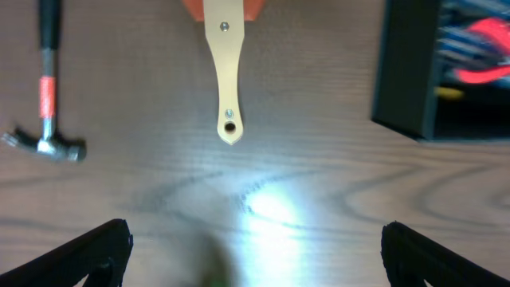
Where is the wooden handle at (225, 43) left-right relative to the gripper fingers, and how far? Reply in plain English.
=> To line the gripper up with the wooden handle at (225, 43), it needs to move 2.7 cm left.
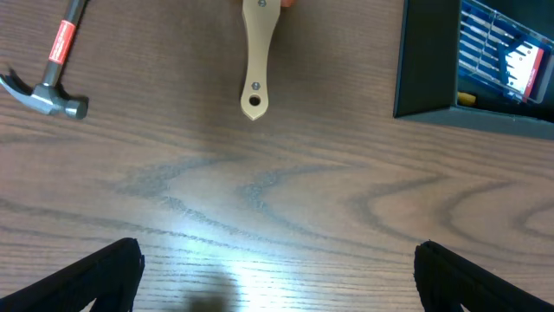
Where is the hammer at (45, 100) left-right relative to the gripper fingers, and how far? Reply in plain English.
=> To line the gripper up with the hammer at (45, 100), it needs to move 19.0 cm left.
